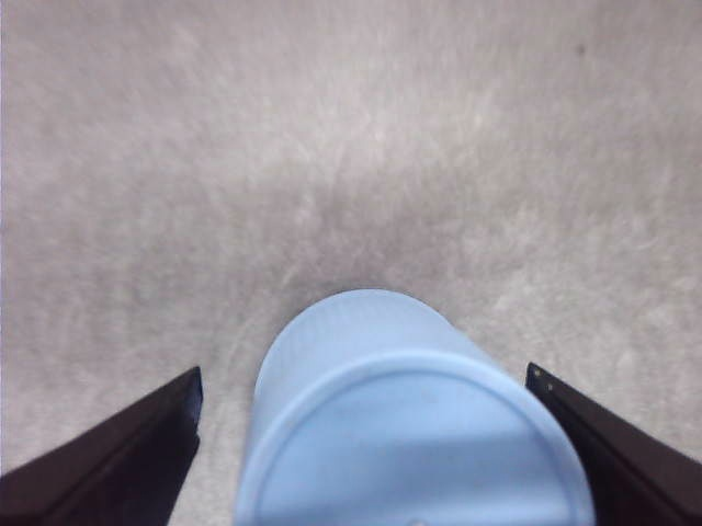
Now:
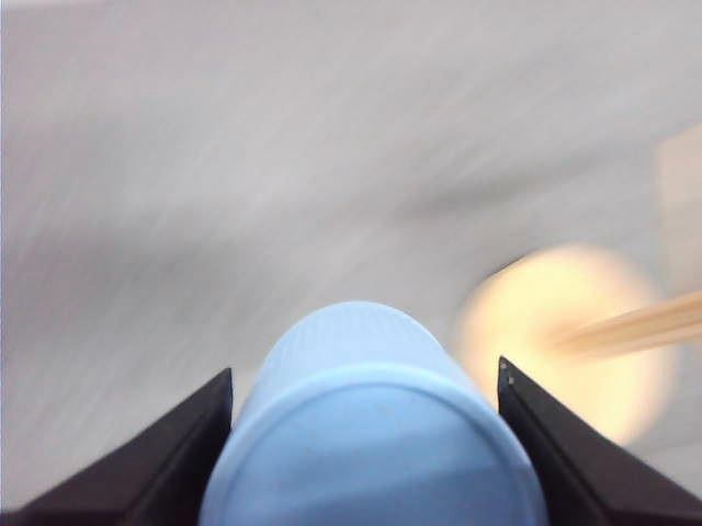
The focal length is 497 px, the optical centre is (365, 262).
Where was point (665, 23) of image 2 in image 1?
out of view
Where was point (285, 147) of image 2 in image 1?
out of view
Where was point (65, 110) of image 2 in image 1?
out of view
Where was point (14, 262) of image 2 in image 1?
out of view
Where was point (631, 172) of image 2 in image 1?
out of view
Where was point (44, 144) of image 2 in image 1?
out of view
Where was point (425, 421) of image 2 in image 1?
moved
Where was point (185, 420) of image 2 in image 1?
on the gripper
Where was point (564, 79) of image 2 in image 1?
out of view
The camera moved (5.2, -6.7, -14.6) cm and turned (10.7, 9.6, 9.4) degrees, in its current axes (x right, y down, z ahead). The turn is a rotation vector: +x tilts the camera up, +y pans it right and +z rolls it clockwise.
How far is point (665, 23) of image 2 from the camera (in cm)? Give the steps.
In image 1: out of view, so can't triangulate
Depth by eye ~ 51.3 cm
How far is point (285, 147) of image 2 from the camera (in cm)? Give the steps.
In image 1: out of view, so can't triangulate
Depth by eye ~ 40.0 cm
